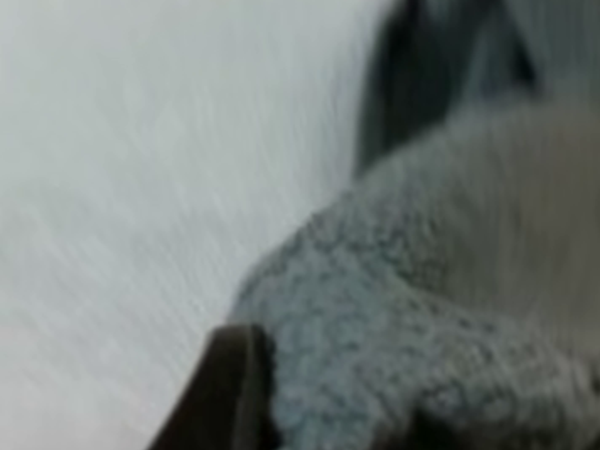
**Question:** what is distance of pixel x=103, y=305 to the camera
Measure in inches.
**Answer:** It's roughly 16.3 inches from the lens.

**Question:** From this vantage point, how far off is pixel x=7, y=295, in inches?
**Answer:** Close to 17.0 inches.

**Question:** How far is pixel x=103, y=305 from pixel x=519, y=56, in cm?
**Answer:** About 19.1 centimeters apart.

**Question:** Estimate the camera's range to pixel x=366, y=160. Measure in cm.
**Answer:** 37.4 centimeters.

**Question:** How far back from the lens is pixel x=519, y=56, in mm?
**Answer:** It's roughly 339 millimeters from the lens.

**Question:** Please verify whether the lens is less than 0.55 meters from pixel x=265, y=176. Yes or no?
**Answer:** Yes.

